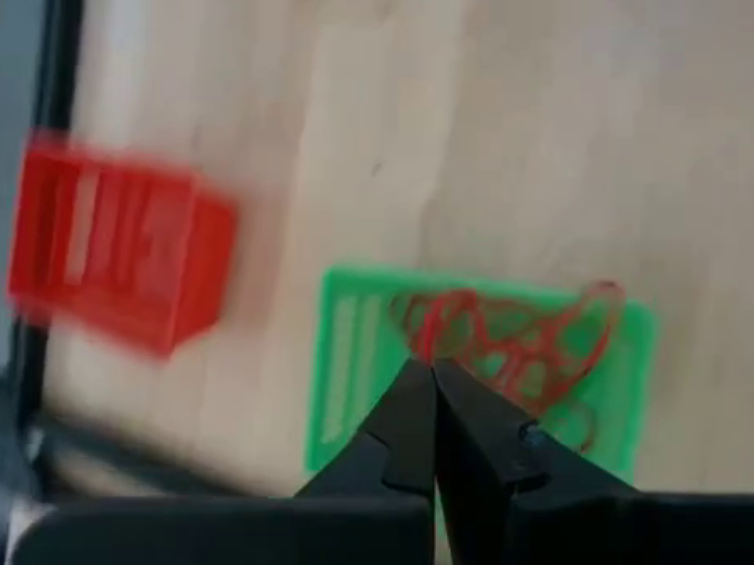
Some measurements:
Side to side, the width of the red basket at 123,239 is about 0.150 m.
